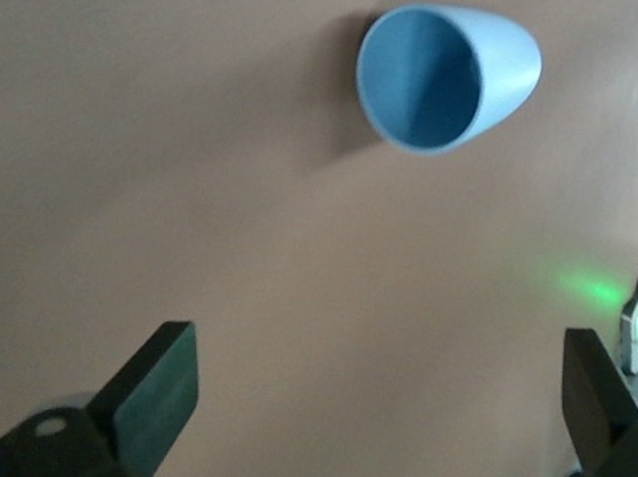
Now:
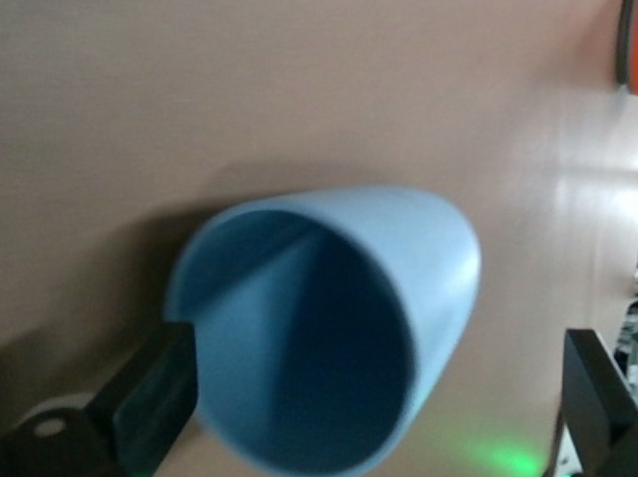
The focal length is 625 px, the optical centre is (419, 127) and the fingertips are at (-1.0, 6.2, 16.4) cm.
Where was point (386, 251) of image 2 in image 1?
[478, 41]
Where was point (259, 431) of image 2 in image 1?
[400, 133]
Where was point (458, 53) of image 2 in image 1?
out of view
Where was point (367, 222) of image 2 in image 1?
[472, 25]
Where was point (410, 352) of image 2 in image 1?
[480, 93]
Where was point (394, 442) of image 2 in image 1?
[468, 141]
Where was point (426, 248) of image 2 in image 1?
[502, 49]
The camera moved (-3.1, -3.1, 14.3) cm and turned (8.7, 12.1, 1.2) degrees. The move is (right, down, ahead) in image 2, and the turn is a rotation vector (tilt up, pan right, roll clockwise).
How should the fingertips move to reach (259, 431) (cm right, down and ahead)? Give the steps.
In image 1: (400, 133)
Lens distortion: small
Without the rotation = (400, 133) rotated by (-8.7, -12.1, -1.2) degrees = (265, 233)
Disparity in y = 233 - 431 = -198 px
Pixels from centre = 233 - 127 = 106 px
Depth = (focal length · move down - pixels from centre · move ahead) / disparity = (625 · (-3.1) - 106 · 14.3) / (-198) = (-1937.5 - 1515.8) / (-198) = -3453.3 / (-198) = 17.4 cm
Right of the camera = (x - centre x) · depth / focal length = (259 - 419) · 17.4 / 625 = -4.5 cm
Down from the camera = (y - centre y) · depth / focal length = (431 - 127) · 17.4 / 625 = 8.5 cm
From the fingertips = (right, down, depth) - fingertips = (-4.5, 8.5, 17.4) - (-1.0, 6.2, 16.4) = (-3.5, 2.3, 1.0) cm
If I closed now, would that point be between the fingertips? no
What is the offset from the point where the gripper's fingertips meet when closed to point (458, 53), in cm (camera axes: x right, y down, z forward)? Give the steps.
In image 1: out of view, so can't triangulate
Estimated depth ≈ 34.6 cm
Right of the camera = (x - centre x) · depth / focal length = (458 - 419) · 34.6 / 625 = 2.2 cm
Down from the camera = (y - centre y) · depth / focal length = (53 - 127) · 34.6 / 625 = -4.1 cm
From the fingertips = (right, down, depth) - fingertips = (2.2, -4.1, 34.6) - (-1.0, 6.2, 16.4) = (3.2, -10.3, 18.2) cm
If I closed now, would that point be between the fingertips? no
